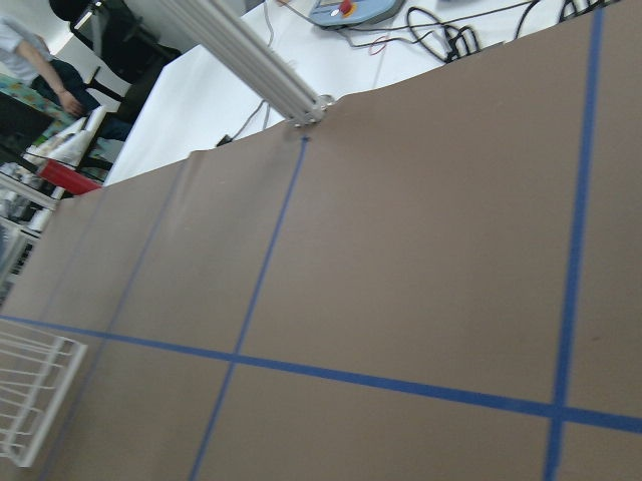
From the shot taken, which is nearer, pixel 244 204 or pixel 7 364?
pixel 244 204

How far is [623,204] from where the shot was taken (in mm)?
374

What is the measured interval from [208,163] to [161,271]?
21.8 cm

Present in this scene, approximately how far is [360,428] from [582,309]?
0.230 metres

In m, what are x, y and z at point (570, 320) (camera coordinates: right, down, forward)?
(0.196, 0.064, 0.364)

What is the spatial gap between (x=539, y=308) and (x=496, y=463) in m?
0.129

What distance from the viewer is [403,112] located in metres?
0.619

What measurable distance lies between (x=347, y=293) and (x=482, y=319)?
17.5 centimetres

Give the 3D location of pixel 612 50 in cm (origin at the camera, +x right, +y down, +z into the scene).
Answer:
(27.6, -17.9, 43.7)

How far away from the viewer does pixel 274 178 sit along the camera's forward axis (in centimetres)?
70.9

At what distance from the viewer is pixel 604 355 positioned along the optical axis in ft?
1.114

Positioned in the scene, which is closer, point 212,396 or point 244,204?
point 212,396

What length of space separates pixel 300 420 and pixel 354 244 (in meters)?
0.217

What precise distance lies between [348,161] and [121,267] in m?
0.503

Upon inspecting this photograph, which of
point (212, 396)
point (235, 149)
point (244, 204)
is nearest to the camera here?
point (212, 396)

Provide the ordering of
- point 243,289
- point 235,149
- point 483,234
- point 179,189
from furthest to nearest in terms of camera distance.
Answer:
point 179,189 > point 235,149 > point 243,289 > point 483,234

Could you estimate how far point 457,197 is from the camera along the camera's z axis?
1.633 feet

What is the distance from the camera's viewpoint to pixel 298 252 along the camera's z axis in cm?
66.2

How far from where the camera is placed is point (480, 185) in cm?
48.4

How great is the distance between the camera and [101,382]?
0.749 meters

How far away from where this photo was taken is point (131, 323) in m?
0.779

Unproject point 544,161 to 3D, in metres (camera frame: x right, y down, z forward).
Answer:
(0.213, -0.074, 0.441)
